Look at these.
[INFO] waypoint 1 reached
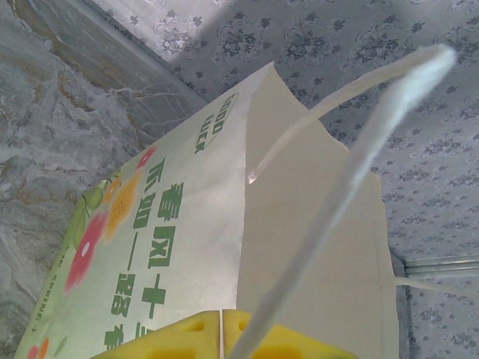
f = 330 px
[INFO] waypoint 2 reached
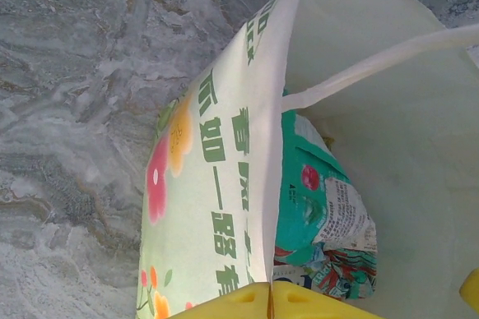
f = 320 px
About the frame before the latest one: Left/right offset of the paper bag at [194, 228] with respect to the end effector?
left: 1.0 cm

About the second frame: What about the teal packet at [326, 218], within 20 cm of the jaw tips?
yes

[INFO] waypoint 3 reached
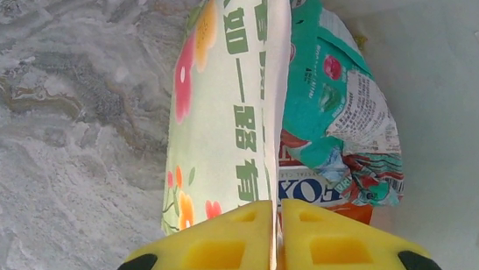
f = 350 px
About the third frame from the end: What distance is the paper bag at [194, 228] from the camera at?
approximately 13.8 cm

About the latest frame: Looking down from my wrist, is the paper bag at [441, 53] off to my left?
no

